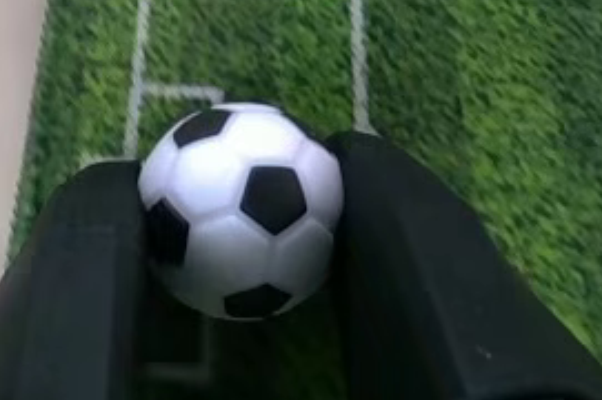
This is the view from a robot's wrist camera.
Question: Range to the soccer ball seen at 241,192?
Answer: 9 centimeters

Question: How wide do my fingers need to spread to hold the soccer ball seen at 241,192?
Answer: 2 centimeters

